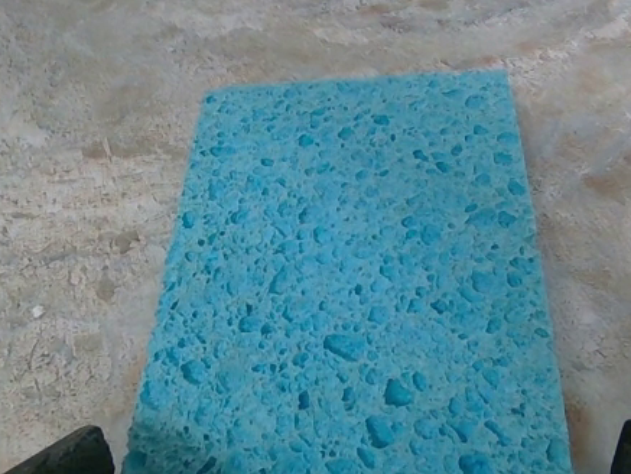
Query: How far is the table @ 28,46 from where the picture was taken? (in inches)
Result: 7.6 inches
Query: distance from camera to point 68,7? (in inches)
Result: 8.0 inches
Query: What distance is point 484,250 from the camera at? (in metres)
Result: 0.106 metres
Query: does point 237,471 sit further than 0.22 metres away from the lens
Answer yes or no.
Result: no
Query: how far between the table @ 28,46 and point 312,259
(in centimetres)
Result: 14.3 centimetres
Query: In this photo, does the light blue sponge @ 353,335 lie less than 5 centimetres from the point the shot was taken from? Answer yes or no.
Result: no
